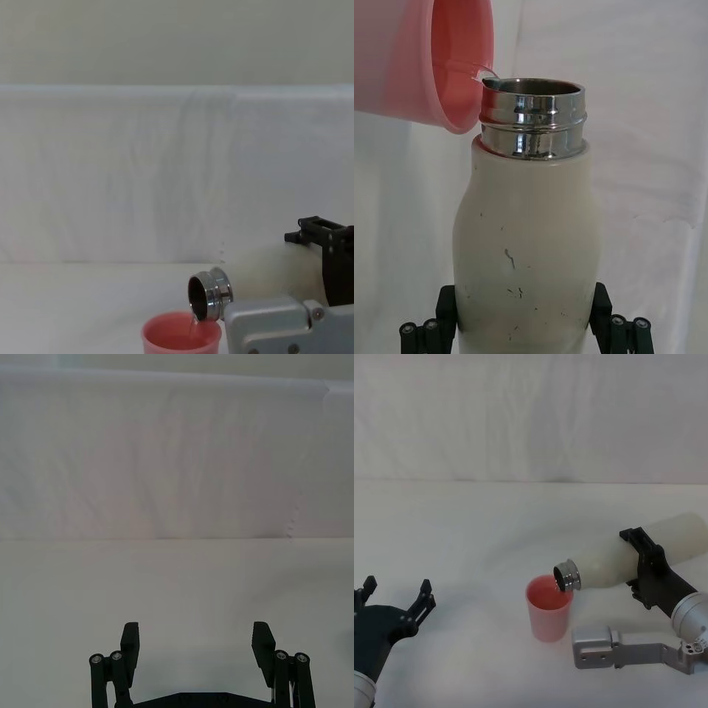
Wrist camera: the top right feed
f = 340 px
- Which one is more in the foreground, pixel [649, 77] or pixel [520, 320]?
- Looks like pixel [520, 320].
- the depth at the thermos at [524, 242]?
- Depth: 123 mm.
- What depth would a depth sensor at the camera report for pixel [612, 201]?
- Roughly 481 mm.
- Guess how far pixel [563, 221] is from the lens.
- The depth is 123 mm.
